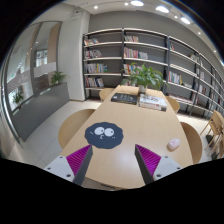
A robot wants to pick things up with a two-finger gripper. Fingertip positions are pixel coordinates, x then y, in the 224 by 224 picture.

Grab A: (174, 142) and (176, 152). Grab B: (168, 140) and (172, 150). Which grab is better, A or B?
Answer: B

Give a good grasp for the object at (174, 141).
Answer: [[169, 140], [176, 149]]

